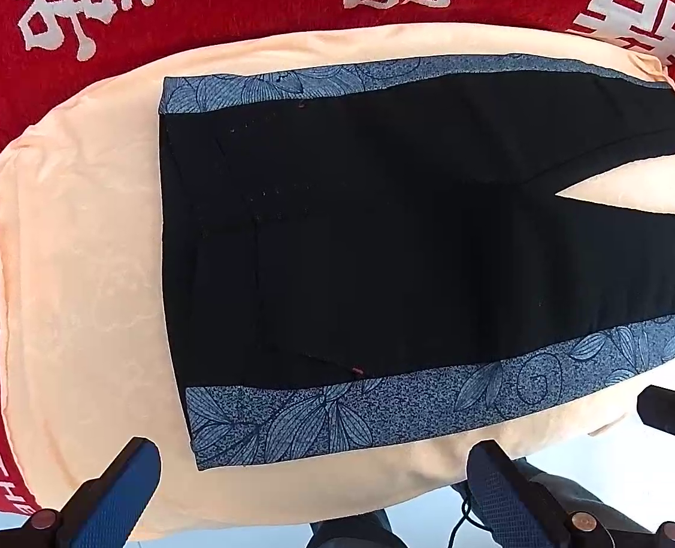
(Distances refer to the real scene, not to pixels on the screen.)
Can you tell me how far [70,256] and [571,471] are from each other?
119.0 centimetres

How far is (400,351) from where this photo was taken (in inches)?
11.39

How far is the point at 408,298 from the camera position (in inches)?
11.77

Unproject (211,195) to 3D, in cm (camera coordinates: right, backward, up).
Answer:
(-11.0, -31.3, 7.3)

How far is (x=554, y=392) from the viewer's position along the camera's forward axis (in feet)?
0.94

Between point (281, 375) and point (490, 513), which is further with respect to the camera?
point (281, 375)

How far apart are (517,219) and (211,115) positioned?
30.8 cm

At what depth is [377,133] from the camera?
34.4 centimetres

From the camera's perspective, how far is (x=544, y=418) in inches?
12.13

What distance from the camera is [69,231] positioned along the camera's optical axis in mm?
315

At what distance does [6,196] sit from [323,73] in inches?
15.56

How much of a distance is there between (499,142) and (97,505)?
40.4 centimetres

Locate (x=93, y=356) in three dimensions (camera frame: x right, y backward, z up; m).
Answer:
(-0.237, -0.297, -0.072)

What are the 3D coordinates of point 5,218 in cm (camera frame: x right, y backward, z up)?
(-38.1, -30.1, 8.7)

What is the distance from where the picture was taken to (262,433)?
0.26 meters

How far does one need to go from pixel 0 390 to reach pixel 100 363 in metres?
0.17

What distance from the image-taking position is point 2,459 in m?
0.26

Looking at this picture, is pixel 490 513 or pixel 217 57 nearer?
pixel 490 513

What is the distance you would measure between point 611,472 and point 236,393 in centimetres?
116.8

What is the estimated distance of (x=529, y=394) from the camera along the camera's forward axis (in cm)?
28.5
